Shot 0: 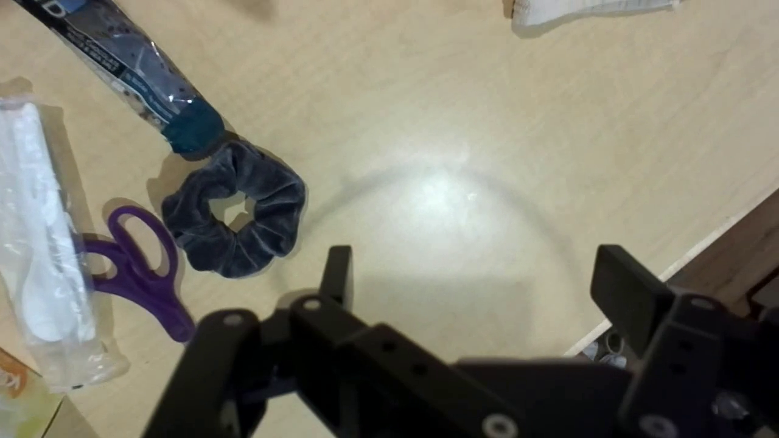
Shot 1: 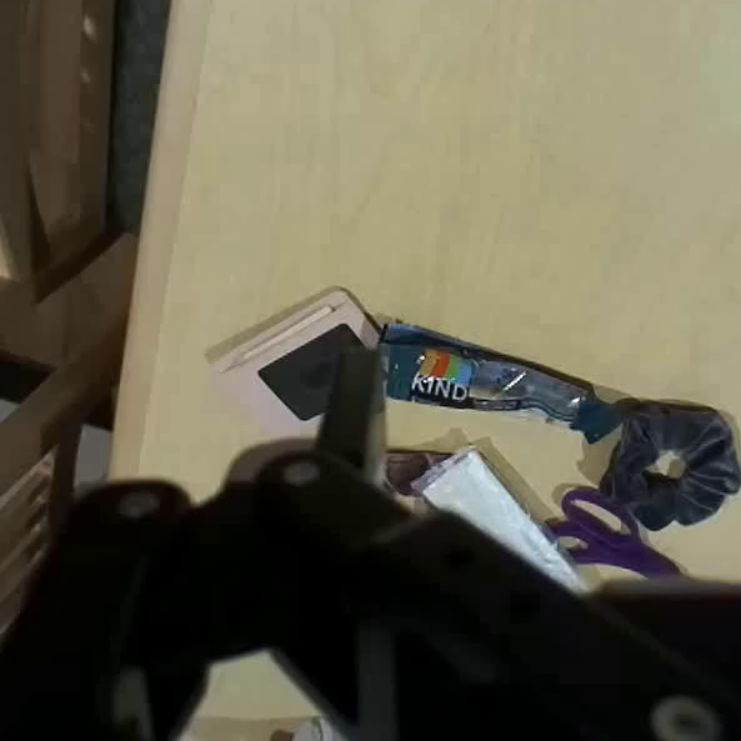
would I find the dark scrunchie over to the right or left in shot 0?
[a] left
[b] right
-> a
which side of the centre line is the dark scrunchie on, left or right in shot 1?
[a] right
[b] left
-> a
